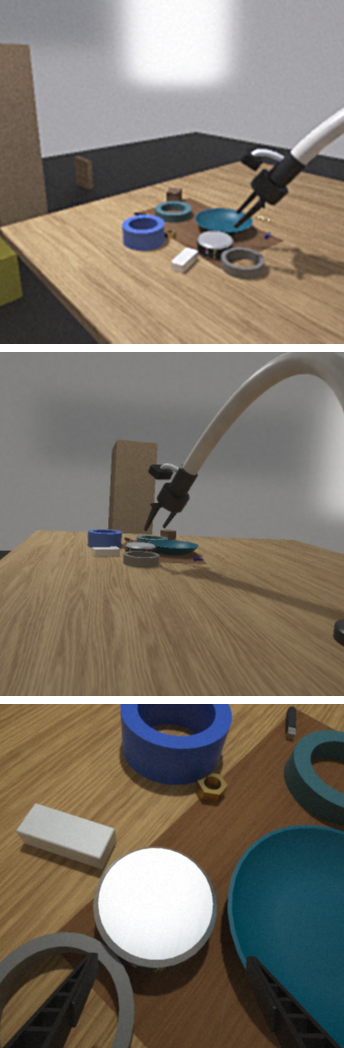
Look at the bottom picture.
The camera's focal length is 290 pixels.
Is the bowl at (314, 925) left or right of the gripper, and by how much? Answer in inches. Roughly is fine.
4 to the right
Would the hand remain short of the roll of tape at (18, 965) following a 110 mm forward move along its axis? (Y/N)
N
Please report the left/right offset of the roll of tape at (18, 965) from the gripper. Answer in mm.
95 to the left
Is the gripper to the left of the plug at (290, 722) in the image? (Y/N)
Y
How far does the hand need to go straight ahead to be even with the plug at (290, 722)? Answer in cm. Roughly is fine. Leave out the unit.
24
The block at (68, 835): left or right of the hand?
left
